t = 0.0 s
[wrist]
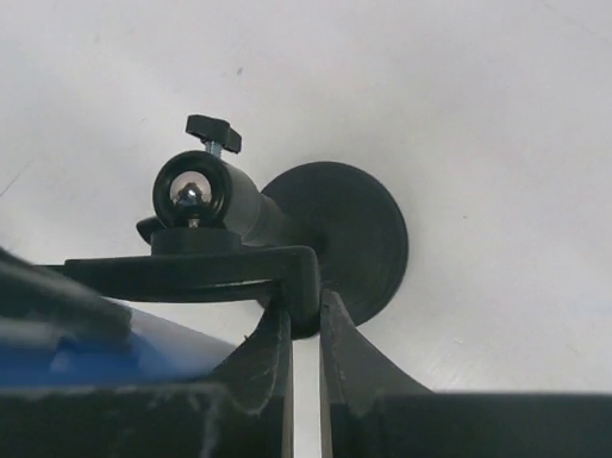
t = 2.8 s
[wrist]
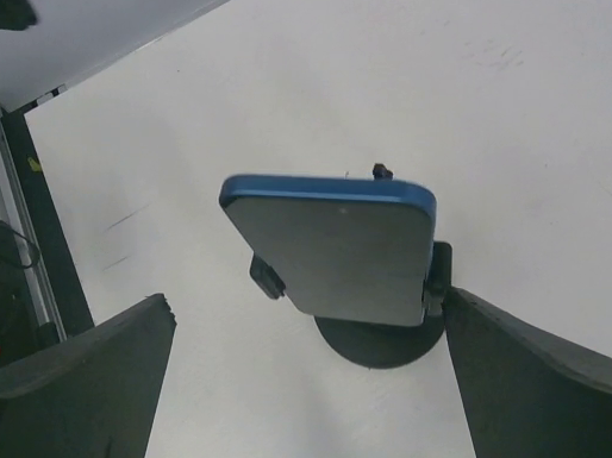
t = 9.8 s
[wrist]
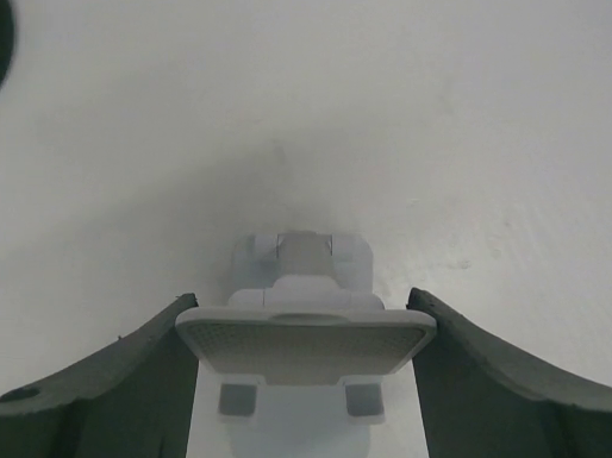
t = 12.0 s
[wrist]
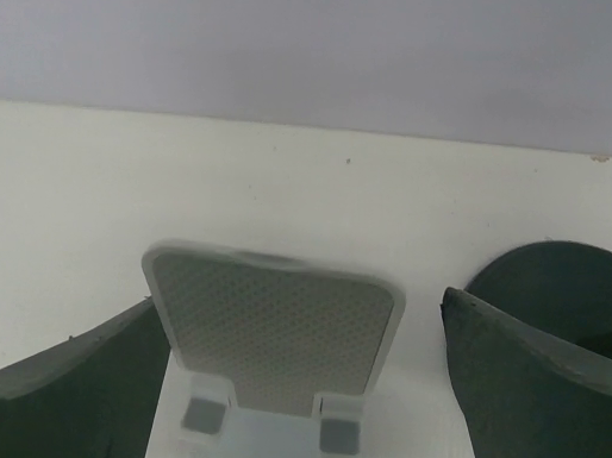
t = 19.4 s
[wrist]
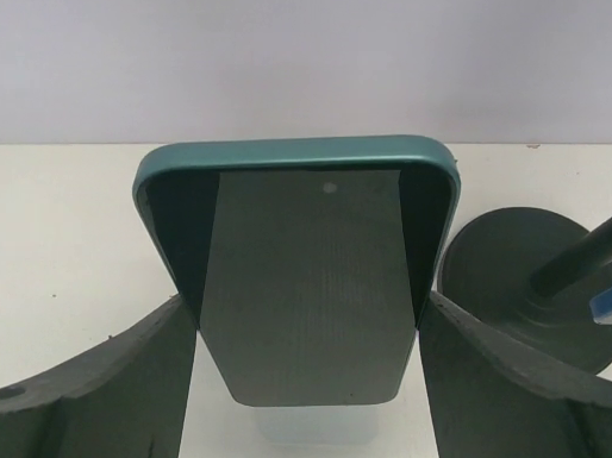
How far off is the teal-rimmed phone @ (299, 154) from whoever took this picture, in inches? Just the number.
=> 3.4
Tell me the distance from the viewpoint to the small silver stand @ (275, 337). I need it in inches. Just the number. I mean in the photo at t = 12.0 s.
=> 5.0
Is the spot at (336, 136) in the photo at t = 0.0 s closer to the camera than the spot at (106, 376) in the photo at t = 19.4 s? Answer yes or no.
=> No.
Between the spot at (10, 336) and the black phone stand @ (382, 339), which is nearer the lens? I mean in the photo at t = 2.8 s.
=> black phone stand @ (382, 339)
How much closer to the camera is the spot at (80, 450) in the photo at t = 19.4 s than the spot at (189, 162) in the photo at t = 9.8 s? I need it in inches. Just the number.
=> 6.2
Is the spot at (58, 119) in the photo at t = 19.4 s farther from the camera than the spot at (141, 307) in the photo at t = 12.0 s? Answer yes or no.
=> Yes.
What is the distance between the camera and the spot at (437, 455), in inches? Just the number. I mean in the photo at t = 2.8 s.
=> 12.8
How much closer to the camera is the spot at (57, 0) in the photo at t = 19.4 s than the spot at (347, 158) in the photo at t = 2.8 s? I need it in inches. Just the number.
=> 8.0
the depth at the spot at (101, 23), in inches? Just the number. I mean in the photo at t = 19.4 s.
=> 10.0
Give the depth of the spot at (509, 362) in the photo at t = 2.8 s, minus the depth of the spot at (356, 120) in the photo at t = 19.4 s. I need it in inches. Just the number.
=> -8.5
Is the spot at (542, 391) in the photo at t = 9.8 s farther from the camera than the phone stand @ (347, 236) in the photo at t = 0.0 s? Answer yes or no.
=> No.
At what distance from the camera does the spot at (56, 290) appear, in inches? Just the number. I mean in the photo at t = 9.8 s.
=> 8.8
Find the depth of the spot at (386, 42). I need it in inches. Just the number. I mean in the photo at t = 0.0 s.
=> 13.3
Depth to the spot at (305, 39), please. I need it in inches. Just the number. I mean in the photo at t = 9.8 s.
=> 9.2
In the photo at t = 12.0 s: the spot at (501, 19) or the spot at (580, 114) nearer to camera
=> spot at (501, 19)
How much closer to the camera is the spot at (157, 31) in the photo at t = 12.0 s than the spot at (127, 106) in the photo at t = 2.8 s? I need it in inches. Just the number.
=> 12.3
